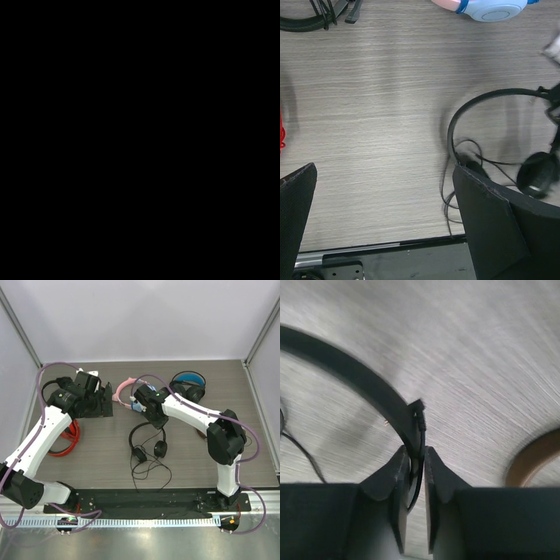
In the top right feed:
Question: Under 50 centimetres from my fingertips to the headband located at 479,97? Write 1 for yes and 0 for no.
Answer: 1

